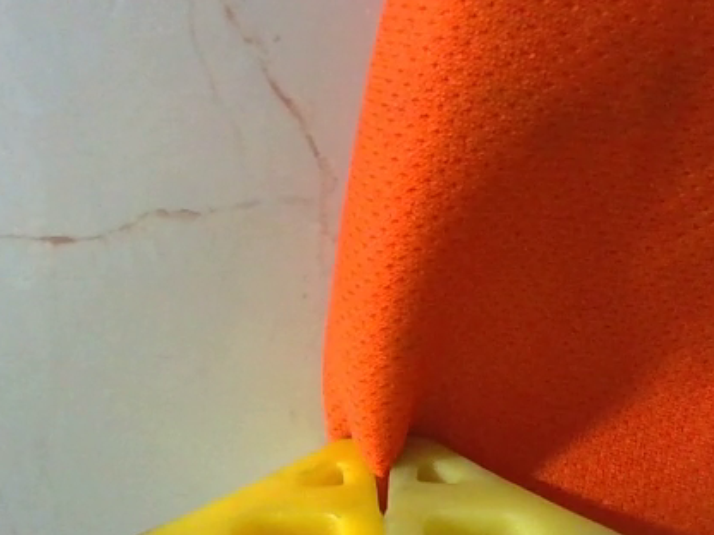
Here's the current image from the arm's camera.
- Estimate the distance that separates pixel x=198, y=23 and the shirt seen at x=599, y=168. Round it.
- about 5 cm
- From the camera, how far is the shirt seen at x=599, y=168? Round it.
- about 8 cm
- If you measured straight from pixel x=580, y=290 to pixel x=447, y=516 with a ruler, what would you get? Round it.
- about 3 cm
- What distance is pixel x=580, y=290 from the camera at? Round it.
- about 8 cm
